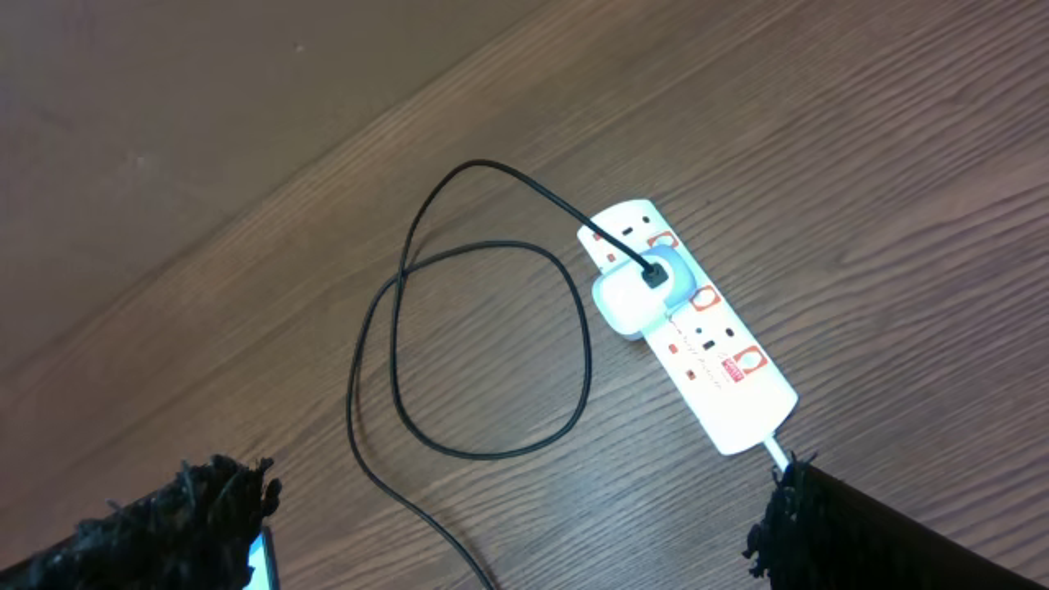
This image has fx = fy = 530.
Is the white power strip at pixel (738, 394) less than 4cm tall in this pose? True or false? False
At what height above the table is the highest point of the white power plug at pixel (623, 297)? It reaches 5.8cm.
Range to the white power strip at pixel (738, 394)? The depth is 36.4cm.
